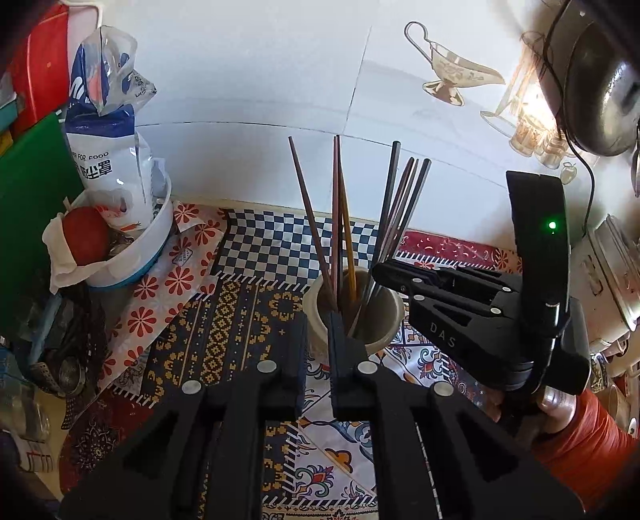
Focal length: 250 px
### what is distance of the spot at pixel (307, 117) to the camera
I'd say 24.9 cm.

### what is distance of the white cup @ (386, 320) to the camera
I'd say 23.3 cm.

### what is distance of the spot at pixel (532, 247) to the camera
I'd say 8.6 cm.

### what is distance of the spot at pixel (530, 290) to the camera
I'd say 9.0 cm.

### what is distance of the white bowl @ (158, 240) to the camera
I'd say 25.4 cm.

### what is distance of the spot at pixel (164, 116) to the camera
I'd say 23.3 cm.

